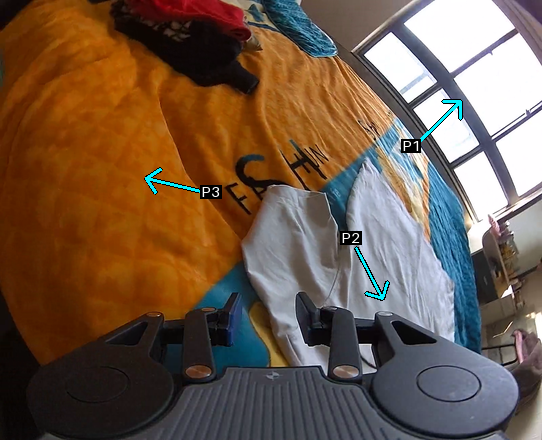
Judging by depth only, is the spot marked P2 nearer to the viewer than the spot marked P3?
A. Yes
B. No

B.

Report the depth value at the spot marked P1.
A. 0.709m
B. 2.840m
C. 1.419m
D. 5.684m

C.

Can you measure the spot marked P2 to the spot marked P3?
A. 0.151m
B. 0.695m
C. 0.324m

C.

